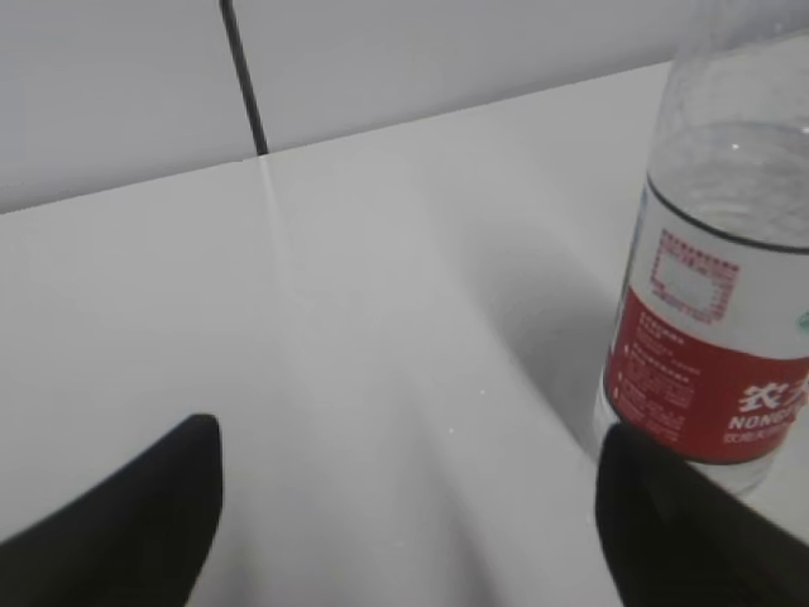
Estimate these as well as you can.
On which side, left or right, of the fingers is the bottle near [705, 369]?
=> right
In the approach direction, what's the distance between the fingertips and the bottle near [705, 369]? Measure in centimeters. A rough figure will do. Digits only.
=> 5
